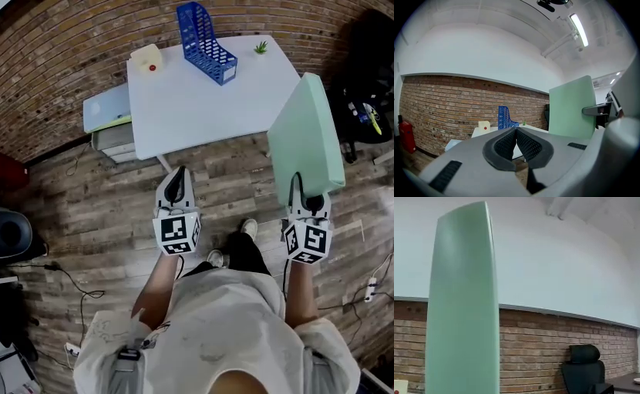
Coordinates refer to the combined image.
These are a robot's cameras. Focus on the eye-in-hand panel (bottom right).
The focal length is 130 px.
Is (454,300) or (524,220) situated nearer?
(454,300)

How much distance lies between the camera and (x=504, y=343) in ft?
3.391

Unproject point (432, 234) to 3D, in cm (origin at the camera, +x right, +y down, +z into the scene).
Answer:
(-65.5, -55.7, 99.5)

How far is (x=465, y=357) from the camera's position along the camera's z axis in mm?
71

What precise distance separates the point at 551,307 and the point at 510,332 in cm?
40.0

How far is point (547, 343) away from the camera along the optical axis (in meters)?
1.213

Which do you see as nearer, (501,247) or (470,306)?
(470,306)

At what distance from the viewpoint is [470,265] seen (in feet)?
0.310

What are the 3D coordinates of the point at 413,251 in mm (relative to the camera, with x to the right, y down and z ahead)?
(-760, -395, 860)

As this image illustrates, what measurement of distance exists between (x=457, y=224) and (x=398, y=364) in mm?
1045

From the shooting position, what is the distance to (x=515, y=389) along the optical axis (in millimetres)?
924

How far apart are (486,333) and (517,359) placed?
1.064 m

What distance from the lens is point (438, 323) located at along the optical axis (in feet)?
0.254

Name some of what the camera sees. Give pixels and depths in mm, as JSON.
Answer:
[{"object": "folder", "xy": [462, 364], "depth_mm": 69}]

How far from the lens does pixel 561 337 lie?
1.315 meters

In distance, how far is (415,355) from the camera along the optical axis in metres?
0.691

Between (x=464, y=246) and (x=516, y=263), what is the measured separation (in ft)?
3.726

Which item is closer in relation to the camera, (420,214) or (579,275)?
(420,214)
